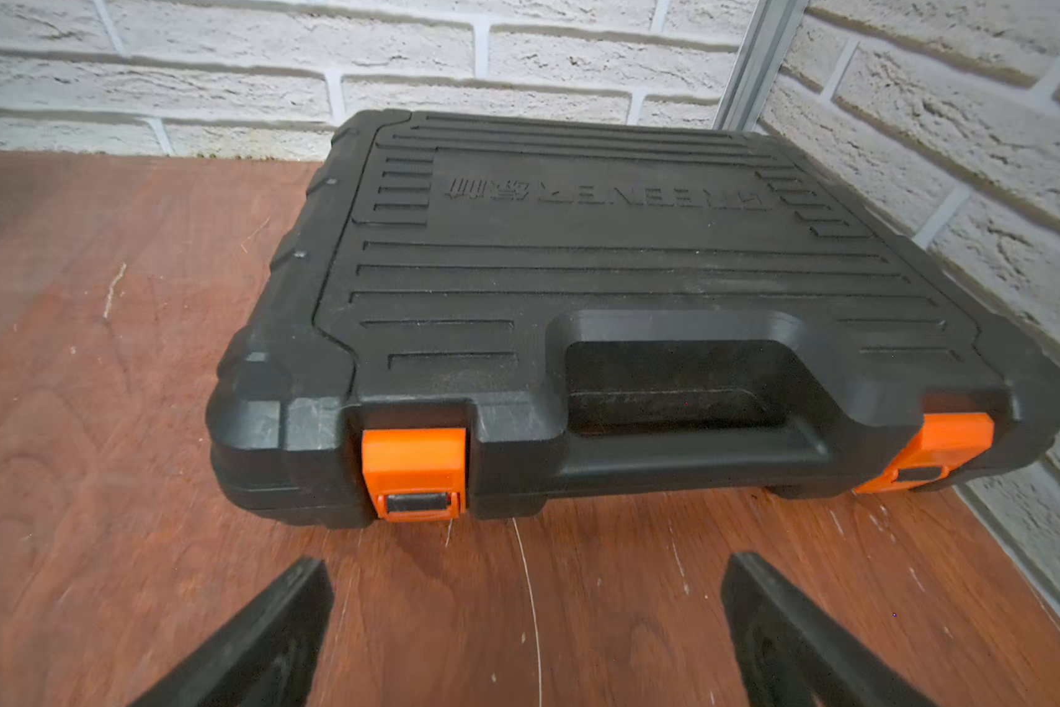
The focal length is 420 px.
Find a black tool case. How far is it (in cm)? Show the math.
Pixel: (599, 266)
Opposite edges: (242, 327), (953, 281)
Apparent size = √((953 − 242)² + (327 − 281)²) = 712 px
Actual size ≈ 33.7 cm
Depth = focal length × actual size / apparent size = 420 × 33.7 / 712 = 19.9 cm
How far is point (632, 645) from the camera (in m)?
0.166
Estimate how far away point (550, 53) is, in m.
0.417
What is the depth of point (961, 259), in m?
0.263
